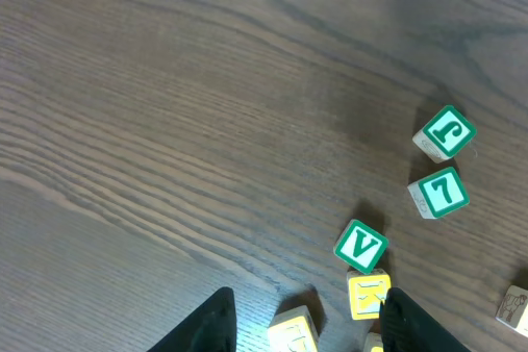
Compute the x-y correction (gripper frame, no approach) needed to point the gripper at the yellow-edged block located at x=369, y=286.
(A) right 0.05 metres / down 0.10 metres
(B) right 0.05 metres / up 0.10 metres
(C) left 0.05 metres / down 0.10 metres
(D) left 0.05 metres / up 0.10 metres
A
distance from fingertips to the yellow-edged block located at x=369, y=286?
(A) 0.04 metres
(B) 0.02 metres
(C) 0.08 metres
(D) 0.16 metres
D
